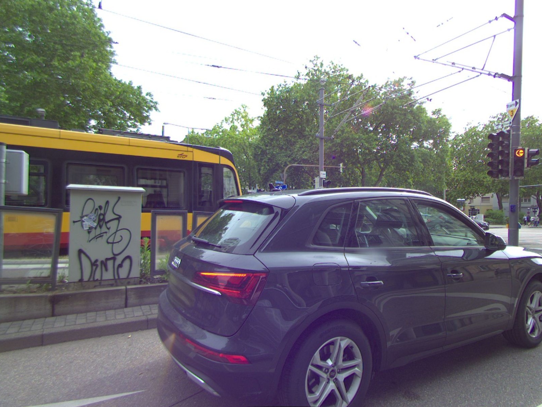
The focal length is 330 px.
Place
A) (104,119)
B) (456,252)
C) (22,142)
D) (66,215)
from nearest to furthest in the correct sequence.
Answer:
1. (456,252)
2. (66,215)
3. (22,142)
4. (104,119)

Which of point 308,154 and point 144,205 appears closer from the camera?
point 144,205

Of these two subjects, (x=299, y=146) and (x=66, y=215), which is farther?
(x=299, y=146)

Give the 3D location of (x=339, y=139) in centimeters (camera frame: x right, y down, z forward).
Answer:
(760, -671, 3618)

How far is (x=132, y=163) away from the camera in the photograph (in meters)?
9.84

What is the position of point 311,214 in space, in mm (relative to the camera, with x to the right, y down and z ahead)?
(292, 79, 2392)

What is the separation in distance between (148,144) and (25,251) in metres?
4.44

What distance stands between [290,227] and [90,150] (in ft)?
29.2

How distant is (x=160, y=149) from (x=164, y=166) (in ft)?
1.59

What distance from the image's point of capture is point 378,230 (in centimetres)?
326

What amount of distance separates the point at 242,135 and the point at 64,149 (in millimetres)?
44830

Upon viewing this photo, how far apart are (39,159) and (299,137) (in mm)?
39212

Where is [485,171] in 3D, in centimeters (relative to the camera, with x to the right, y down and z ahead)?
(669, -96, 1004)

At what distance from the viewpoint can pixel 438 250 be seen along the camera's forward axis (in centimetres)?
280

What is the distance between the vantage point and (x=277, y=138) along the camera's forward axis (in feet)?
152

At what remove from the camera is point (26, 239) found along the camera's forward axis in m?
8.74

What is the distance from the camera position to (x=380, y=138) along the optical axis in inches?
1424

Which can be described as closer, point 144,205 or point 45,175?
point 45,175

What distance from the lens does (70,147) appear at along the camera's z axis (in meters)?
9.16

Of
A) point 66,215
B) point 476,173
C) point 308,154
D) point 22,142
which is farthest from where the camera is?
point 476,173

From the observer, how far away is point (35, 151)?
8.93 m

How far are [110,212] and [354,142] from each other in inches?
1329

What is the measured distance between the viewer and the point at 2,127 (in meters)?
8.57
